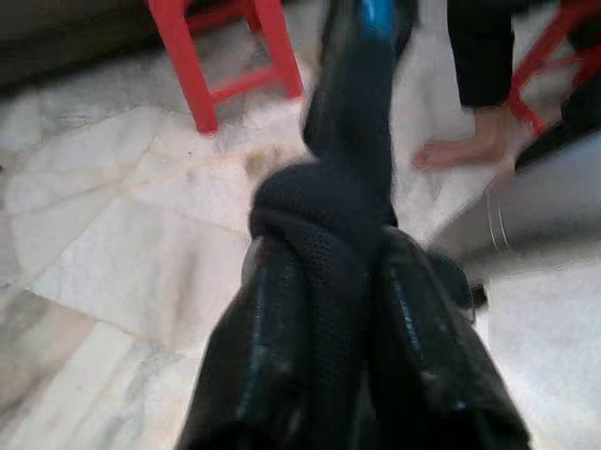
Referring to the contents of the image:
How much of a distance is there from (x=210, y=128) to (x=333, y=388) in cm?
108.7

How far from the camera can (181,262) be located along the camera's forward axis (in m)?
0.92

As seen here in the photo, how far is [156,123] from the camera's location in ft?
3.64

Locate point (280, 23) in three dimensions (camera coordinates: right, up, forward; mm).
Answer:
(-58, 487, 920)

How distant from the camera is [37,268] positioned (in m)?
0.96

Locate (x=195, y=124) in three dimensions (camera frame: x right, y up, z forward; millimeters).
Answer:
(-313, 289, 1097)

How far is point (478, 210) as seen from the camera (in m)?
0.36

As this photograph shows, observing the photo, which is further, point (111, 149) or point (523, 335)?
point (111, 149)

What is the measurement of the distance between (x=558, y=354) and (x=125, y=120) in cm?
124.5

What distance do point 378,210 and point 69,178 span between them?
3.894 feet

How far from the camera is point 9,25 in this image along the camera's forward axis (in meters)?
0.94

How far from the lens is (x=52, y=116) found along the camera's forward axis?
3.802 ft

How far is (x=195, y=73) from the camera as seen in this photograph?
0.93 meters

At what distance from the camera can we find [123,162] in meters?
1.06

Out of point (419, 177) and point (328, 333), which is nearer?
point (328, 333)

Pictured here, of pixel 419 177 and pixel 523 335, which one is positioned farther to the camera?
pixel 419 177

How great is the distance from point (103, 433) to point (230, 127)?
31.54 inches

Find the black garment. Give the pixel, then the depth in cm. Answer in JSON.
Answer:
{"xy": [323, 234], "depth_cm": 7.3}
